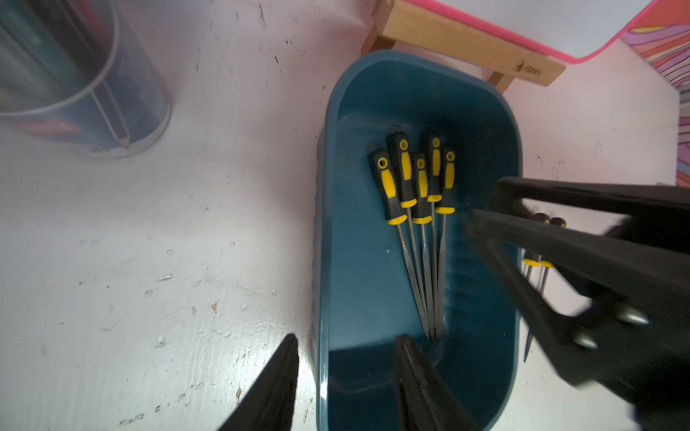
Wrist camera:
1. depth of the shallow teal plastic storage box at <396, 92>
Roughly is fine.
180 mm
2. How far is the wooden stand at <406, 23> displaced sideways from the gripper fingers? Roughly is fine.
Right 40 mm
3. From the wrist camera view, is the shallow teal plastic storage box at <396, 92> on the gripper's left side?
No
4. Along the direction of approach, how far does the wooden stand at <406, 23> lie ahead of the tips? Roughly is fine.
134 mm
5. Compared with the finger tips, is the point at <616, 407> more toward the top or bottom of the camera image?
Bottom
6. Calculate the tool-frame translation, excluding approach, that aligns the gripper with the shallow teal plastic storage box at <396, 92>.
Right 38 mm, then up 82 mm
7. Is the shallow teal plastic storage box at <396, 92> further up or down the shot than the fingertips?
Up
